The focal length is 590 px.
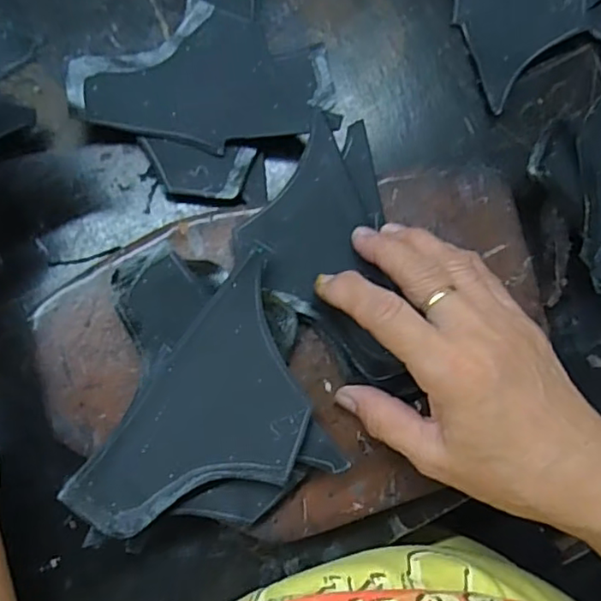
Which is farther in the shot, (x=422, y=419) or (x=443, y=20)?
(x=443, y=20)

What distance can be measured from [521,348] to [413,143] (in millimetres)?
154

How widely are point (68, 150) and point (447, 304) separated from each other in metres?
0.225

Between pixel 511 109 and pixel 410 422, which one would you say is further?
pixel 511 109

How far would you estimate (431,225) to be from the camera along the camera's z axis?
1.100 feet

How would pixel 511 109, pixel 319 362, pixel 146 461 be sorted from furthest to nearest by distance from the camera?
1. pixel 511 109
2. pixel 319 362
3. pixel 146 461

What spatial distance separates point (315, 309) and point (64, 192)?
156 millimetres

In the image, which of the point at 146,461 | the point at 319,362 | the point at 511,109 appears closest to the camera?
the point at 146,461

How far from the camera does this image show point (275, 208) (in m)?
0.315

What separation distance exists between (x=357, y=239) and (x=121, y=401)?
5.78 inches

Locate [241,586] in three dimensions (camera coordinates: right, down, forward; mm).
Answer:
(-32, 156, 313)

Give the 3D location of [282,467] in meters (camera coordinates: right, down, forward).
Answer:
(-0.009, 0.081, 0.283)

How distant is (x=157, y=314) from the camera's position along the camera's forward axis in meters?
0.293

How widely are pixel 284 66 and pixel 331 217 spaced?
3.83 inches

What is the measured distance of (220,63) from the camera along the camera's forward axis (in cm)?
34.2

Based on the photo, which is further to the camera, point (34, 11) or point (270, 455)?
point (34, 11)

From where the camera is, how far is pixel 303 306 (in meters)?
0.307

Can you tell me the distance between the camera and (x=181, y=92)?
0.336 m

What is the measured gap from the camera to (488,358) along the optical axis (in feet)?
0.818

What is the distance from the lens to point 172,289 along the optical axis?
0.295 metres

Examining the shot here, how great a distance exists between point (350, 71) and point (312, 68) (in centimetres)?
2.8

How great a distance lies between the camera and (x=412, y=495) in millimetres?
310

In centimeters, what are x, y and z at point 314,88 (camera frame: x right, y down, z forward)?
(0.8, -12.2, 34.7)
